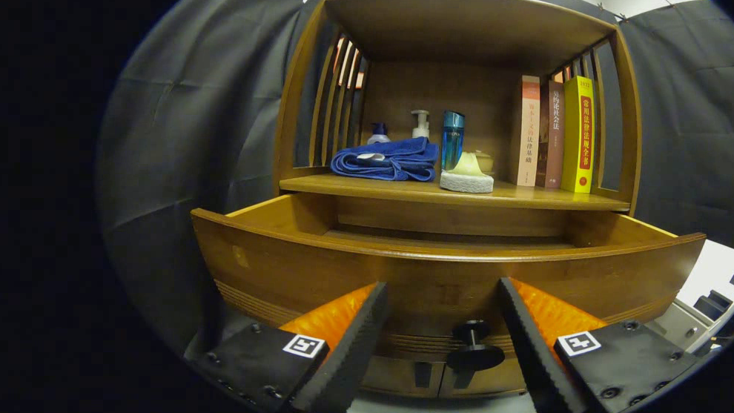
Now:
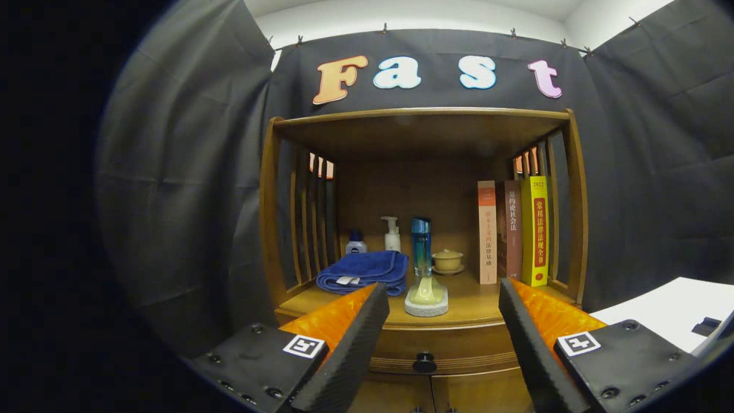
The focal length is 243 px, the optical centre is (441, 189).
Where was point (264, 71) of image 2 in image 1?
[296, 2]
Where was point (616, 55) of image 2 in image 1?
[651, 25]
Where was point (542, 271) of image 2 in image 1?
[586, 174]
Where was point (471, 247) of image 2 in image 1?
[504, 153]
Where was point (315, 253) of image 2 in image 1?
[334, 143]
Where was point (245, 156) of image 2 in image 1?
[267, 71]
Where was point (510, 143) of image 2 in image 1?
[553, 51]
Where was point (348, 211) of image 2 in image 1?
[375, 108]
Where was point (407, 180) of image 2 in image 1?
[443, 81]
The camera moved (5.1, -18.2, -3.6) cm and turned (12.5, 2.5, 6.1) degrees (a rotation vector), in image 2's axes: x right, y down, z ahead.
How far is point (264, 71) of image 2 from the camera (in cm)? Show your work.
Match in image 1: (296, 2)
Lens distortion: too large to triangulate
Depth by eye ≈ 103.4 cm
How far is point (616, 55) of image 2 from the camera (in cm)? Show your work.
Match in image 1: (651, 25)
Lens distortion: too large to triangulate
Depth by eye ≈ 101.8 cm
